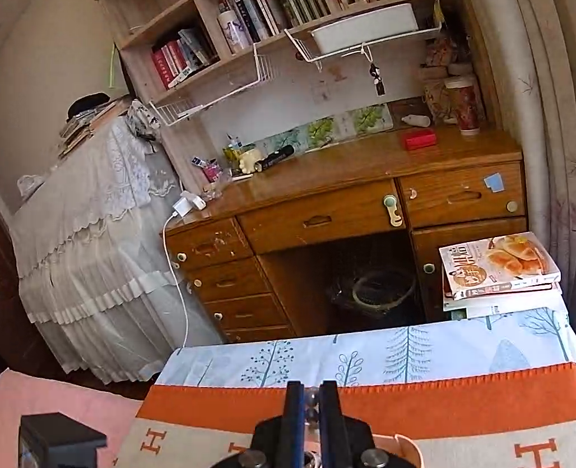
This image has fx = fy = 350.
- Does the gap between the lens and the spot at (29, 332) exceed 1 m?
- yes
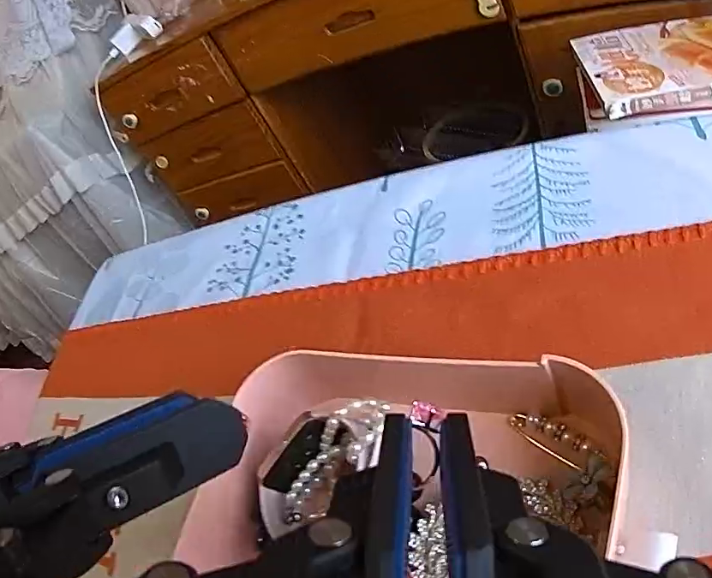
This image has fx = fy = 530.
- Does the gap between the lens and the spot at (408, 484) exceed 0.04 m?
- yes
